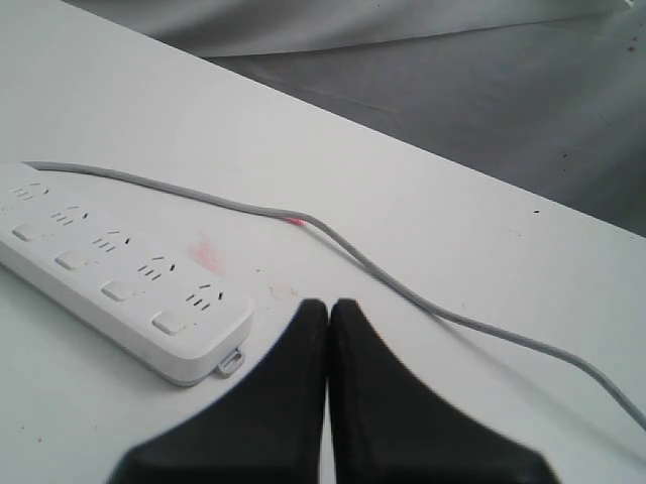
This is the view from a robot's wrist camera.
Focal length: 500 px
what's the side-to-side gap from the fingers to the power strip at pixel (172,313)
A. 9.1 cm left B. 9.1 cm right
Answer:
A
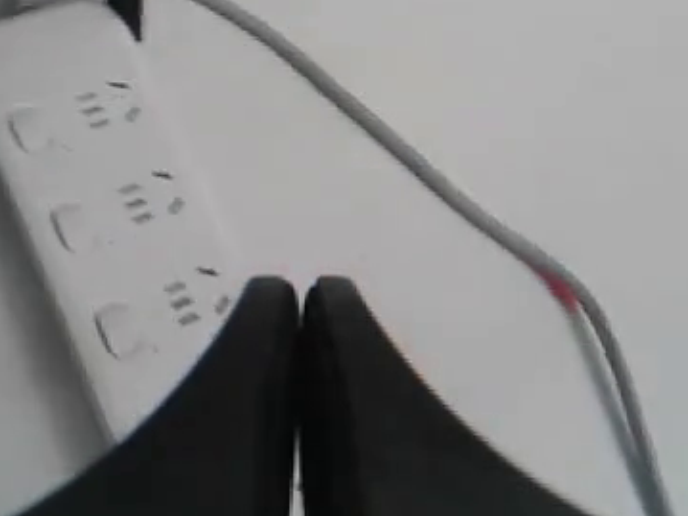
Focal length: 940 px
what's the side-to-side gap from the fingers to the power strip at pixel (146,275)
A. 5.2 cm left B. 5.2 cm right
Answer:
A
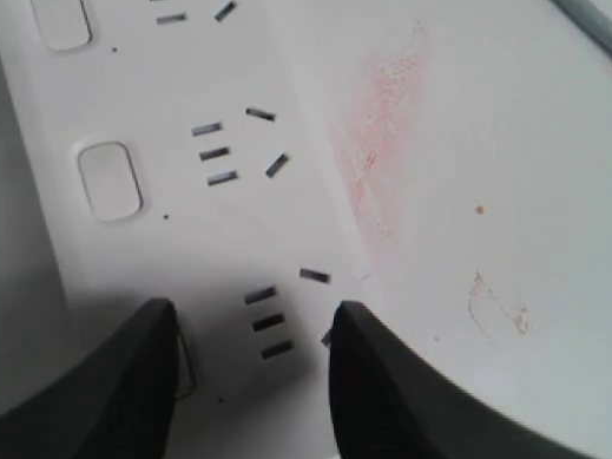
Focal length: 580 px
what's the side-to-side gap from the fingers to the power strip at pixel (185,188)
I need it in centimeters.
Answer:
1.5 cm left
